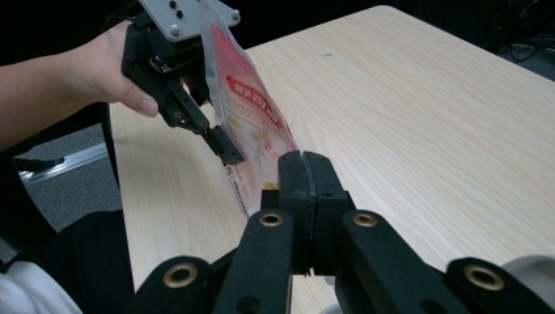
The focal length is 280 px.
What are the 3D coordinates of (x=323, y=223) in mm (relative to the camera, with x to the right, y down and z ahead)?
(14, 19, 81)

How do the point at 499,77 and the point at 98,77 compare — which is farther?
the point at 499,77

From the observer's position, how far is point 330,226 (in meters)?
0.081

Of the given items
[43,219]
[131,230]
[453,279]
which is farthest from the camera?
[43,219]

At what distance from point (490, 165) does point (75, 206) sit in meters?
1.303

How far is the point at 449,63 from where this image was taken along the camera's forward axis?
1.488ft

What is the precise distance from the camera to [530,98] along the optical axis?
1.261 feet

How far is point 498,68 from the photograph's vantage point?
434mm

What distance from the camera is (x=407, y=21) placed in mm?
554

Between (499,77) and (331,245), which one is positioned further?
(499,77)

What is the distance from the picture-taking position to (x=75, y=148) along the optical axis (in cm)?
128.3

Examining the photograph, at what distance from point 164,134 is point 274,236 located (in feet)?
1.260

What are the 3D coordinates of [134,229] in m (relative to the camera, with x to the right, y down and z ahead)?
(-0.158, 0.080, 0.315)

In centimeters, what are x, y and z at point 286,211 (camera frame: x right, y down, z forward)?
(0.3, 1.5, 8.2)

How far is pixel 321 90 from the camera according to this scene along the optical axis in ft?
1.436

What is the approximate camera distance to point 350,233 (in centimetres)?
6.8

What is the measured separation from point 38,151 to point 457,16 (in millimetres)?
2052

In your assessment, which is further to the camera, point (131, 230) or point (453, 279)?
point (131, 230)

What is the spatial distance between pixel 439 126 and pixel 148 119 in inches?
16.35

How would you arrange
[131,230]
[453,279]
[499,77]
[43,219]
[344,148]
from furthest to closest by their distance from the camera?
1. [43,219]
2. [499,77]
3. [344,148]
4. [131,230]
5. [453,279]

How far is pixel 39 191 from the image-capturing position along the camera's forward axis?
1161 mm

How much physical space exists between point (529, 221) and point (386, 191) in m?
0.134

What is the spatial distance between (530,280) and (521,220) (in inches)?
8.65
